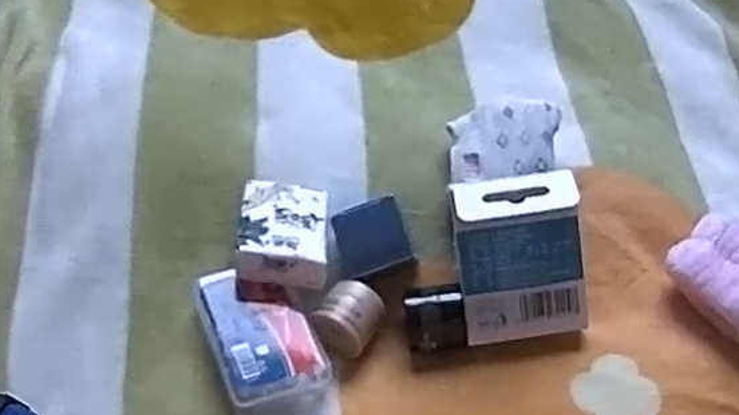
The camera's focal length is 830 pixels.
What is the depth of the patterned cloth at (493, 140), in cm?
50.0
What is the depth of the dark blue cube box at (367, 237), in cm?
46.1
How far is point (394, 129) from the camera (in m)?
0.532
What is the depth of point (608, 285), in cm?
47.7
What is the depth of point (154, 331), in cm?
44.2
